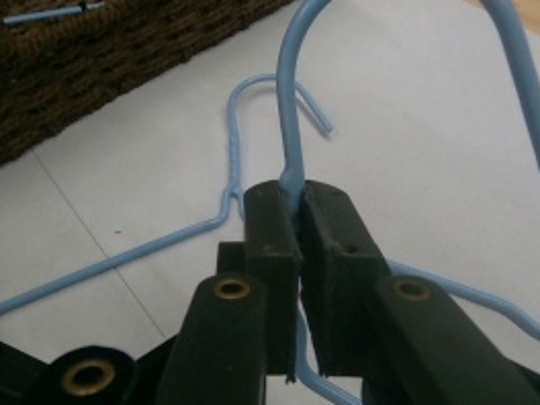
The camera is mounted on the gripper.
- the depth at the dark woven basket at <72, 46>, in meters? A rough figure will do.
- 0.24 m.
- When you look at this picture and think about how far things are from the camera, which would you say is nearer, the spot at <534, 285> or the spot at <369, 154>?
- The spot at <534, 285>.
- distance the spot at <324, 48> and the dark woven basket at <72, 46>
Give it in meters. A rough figure will do.
- 0.16 m.
- Farther one, the spot at <324, 48> or the spot at <121, 154>?
- The spot at <324, 48>.
